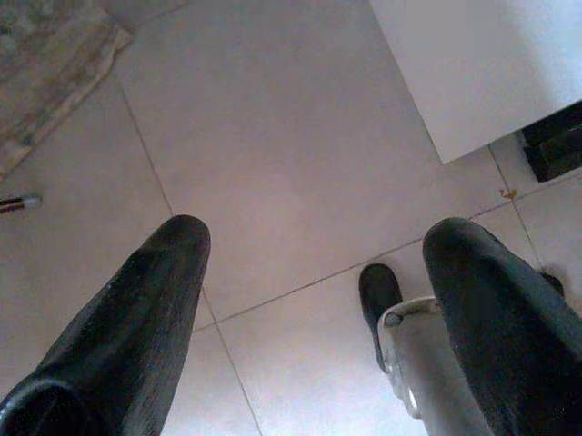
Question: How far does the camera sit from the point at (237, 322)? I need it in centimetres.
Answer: around 64.3 cm

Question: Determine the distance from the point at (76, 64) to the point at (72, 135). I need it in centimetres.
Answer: around 12.8 cm

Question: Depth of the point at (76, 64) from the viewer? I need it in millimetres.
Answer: around 657 mm

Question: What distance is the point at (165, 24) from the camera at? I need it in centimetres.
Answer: around 65.2 cm

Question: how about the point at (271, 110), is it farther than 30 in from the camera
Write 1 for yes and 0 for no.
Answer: 0

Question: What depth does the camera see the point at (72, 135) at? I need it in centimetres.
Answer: around 66.2 cm

